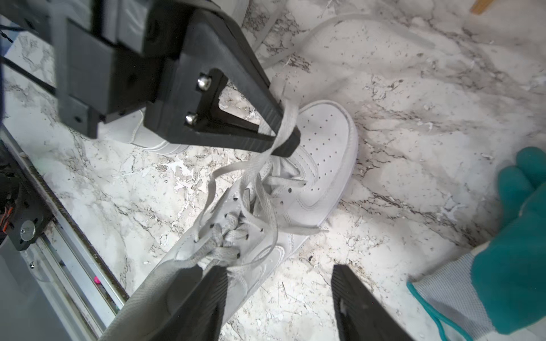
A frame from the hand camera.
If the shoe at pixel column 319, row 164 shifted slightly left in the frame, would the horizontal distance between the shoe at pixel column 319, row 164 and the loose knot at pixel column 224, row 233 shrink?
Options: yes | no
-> yes
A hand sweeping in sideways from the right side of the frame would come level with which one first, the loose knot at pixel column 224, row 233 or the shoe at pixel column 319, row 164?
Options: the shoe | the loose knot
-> the shoe
